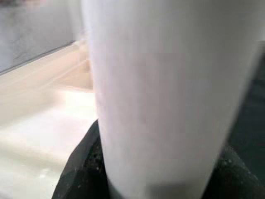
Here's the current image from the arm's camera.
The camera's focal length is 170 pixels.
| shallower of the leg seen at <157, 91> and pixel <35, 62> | the leg seen at <157, 91> |
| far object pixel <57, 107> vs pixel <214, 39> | pixel <57, 107> |
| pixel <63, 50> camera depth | 39 cm |
